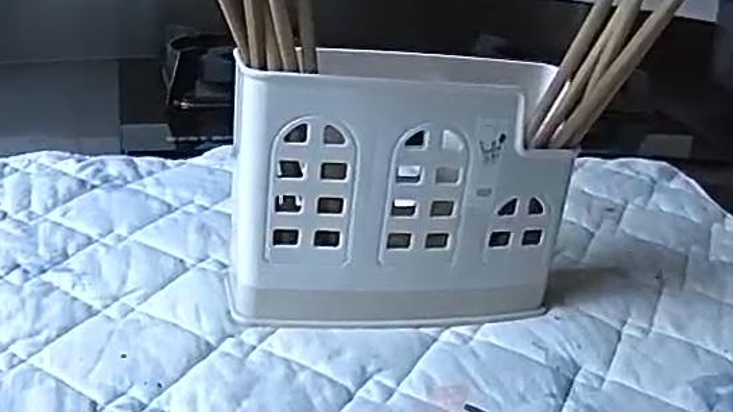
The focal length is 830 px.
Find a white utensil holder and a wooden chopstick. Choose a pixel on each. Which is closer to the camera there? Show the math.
White utensil holder: at (387, 190), depth ≈ 43.1 cm
Wooden chopstick: at (229, 8), depth ≈ 38.4 cm
Compare the depths: 38.4 < 43.1
Closer: wooden chopstick
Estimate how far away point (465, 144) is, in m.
0.423
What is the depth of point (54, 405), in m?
0.388
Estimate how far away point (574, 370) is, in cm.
44.1
